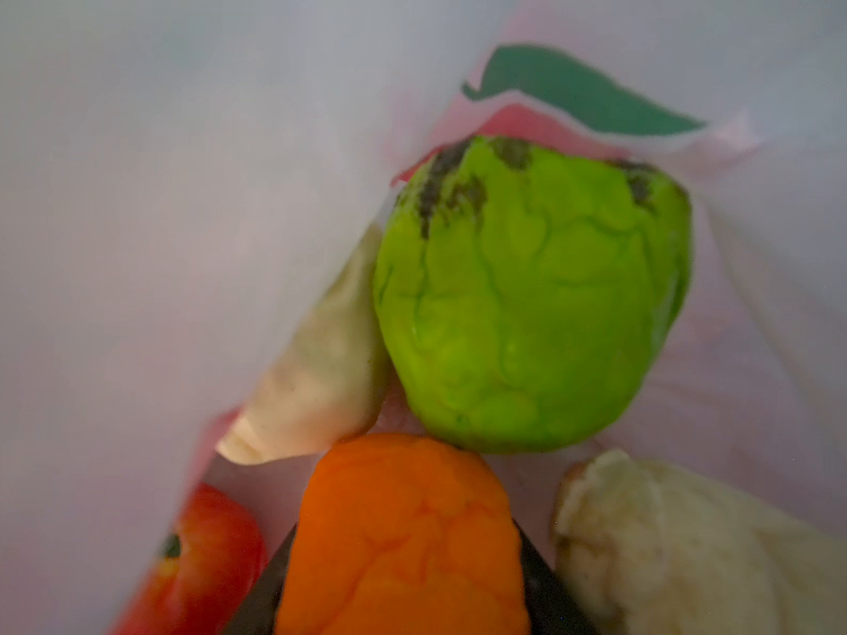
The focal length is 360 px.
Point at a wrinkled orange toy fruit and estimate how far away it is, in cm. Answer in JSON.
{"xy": [404, 554], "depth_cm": 6.4}
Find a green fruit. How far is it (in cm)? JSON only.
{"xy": [531, 276], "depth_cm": 6.5}
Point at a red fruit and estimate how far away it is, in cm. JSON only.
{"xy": [203, 576], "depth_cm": 9.9}
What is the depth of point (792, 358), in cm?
10.9
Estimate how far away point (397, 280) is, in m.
0.076
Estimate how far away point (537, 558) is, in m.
0.076
